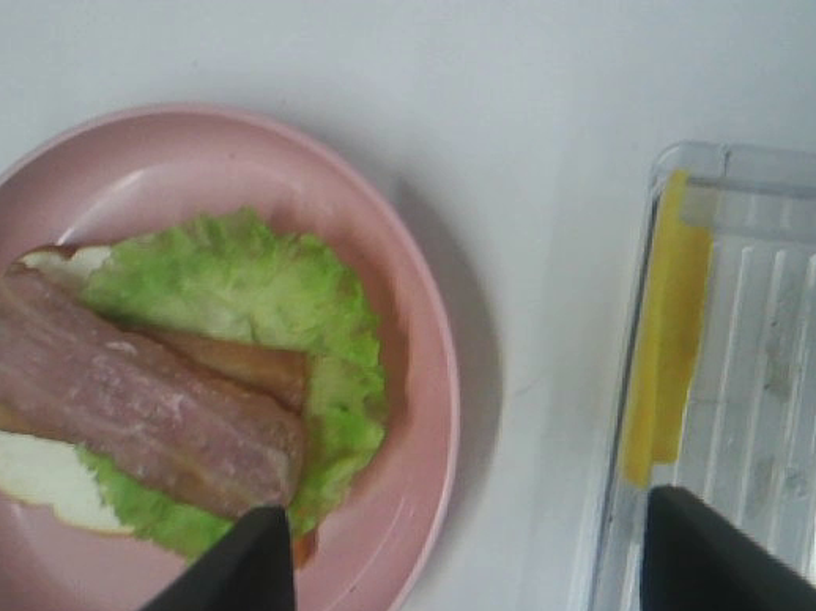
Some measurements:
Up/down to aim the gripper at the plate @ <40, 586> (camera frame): down
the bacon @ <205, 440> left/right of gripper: left
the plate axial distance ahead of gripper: 14.6 cm
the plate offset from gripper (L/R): left by 15.0 cm
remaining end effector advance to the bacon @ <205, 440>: 13.7 cm
